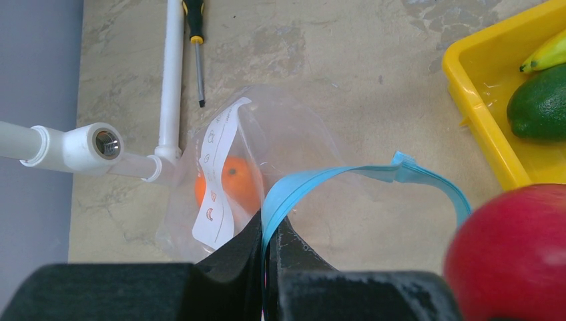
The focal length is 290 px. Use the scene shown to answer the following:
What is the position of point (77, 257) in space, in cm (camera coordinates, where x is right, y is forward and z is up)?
(-30.8, 41.5, -13.8)

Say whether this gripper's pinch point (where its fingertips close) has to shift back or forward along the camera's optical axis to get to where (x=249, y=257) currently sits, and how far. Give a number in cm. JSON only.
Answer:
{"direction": "back", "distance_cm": 6.7}

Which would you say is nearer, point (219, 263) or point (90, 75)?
point (219, 263)

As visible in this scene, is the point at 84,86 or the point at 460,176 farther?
the point at 84,86

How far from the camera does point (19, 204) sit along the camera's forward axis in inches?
15.60

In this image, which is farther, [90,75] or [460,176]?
[90,75]

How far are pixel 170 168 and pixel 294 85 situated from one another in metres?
0.188

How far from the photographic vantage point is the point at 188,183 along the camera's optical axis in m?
0.382

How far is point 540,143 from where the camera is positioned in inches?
10.67

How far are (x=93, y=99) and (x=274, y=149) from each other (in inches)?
13.23

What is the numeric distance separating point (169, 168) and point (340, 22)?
0.284 metres

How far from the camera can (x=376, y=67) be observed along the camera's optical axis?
0.337 meters

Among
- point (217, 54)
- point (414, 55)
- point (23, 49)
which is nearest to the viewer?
point (414, 55)

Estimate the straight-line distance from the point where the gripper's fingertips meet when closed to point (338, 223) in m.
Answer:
0.184

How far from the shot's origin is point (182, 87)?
41.6 centimetres

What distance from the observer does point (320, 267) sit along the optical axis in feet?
0.245

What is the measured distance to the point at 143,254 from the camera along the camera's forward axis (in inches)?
15.04

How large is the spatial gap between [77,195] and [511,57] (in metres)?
0.584

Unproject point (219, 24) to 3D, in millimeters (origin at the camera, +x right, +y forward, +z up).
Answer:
(-101, 420, 204)

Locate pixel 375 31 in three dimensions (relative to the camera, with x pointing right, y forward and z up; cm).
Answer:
(10.7, 34.6, 16.0)

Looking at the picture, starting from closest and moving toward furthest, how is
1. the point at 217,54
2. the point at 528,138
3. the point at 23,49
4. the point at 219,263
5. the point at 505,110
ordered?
the point at 219,263 → the point at 528,138 → the point at 505,110 → the point at 217,54 → the point at 23,49

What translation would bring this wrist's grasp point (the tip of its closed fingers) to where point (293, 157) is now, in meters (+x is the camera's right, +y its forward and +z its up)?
(0.015, 0.195, 0.031)

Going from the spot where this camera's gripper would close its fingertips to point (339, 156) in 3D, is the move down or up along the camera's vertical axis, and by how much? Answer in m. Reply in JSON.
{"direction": "up", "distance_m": 0.031}

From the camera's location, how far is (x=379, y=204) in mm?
307

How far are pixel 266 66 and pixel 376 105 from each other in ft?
0.506

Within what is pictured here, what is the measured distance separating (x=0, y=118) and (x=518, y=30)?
2.041ft

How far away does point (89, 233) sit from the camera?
417 mm
